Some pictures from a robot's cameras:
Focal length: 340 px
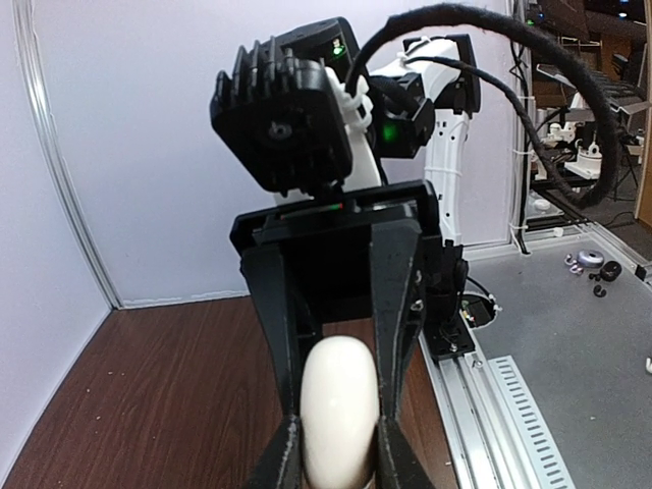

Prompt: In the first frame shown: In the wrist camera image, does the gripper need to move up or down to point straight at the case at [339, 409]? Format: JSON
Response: {"result": "up"}

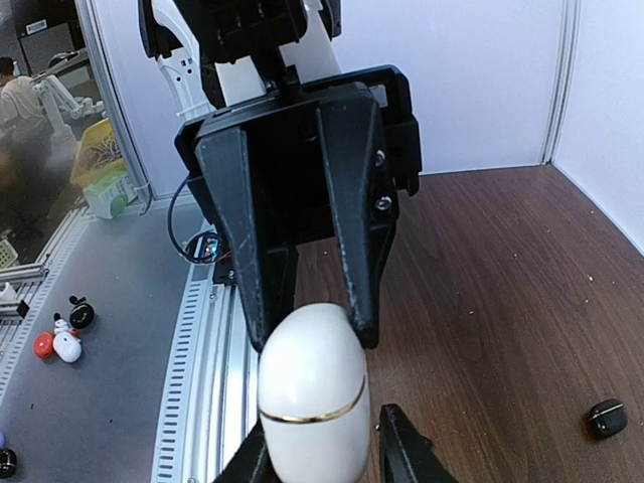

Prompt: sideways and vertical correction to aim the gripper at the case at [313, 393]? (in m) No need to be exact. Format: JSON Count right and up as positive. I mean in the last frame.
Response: {"right_m": 0.00, "up_m": 0.03}

